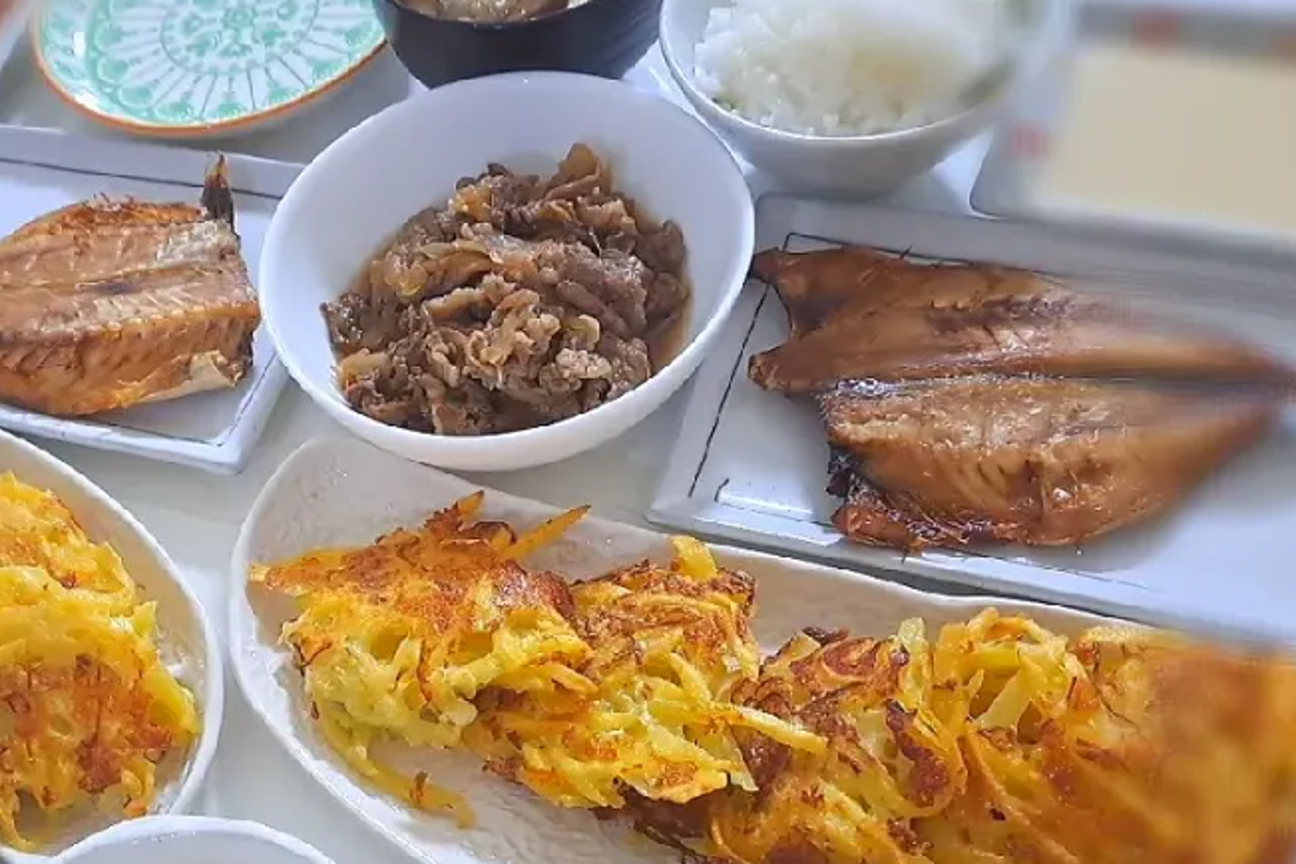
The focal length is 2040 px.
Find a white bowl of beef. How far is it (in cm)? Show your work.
Location: (506, 269)
Opposite edges: (271, 329), (749, 202)
Size in pixels = sqrt((749 - 271)**2 + (329 - 202)**2) = 495 px
True size ~ 15.3 cm
Distance = focal length * true size / size in pixels = 2040 * 15.3 / 495 = 63.1 cm
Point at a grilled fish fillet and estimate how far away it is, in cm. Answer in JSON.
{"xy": [1006, 399], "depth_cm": 57.2}
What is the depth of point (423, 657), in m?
0.567
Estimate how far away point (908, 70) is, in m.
0.603
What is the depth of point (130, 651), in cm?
58.0
